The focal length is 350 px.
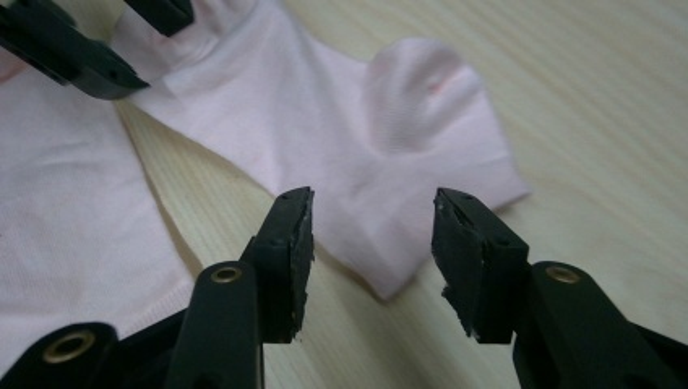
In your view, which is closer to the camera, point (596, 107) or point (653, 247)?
point (653, 247)

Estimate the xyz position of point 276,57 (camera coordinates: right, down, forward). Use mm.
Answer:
(-28, -58, 150)

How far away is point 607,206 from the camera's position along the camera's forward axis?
0.434 ft

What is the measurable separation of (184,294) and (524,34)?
0.182 metres

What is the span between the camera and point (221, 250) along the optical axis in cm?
13.5

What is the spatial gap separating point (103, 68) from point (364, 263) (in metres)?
0.114

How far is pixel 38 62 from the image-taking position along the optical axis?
0.380 ft

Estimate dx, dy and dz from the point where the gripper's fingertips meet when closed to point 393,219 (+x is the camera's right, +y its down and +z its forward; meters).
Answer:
(0.010, 0.003, 0.023)

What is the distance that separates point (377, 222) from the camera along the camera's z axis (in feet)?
0.443

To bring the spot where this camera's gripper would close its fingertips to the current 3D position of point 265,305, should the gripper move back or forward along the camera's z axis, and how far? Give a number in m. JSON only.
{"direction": "back", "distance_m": 0.040}

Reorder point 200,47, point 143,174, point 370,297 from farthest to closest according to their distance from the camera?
1. point 200,47
2. point 143,174
3. point 370,297

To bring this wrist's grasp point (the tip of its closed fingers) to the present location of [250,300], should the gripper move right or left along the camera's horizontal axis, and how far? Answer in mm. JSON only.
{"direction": "left", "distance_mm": 25}

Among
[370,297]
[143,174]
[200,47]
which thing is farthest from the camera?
[200,47]

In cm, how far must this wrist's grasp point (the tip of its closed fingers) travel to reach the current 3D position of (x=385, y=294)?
3.3

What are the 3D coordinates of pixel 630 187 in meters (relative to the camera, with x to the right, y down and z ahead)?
(0.110, -0.003, 0.134)

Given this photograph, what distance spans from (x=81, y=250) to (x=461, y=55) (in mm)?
179

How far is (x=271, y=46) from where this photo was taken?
0.493 ft

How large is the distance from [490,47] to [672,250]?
0.351 feet

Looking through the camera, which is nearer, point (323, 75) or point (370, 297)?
point (370, 297)

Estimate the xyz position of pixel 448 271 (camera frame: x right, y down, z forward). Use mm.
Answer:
(26, 19, 86)

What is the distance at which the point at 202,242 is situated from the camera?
0.446 ft

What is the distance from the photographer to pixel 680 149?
0.455 feet

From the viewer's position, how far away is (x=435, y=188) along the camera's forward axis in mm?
139

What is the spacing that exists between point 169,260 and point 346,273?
6.7 centimetres

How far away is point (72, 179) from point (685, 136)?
252 millimetres

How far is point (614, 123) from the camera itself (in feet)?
0.473

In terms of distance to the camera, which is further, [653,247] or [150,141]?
[150,141]
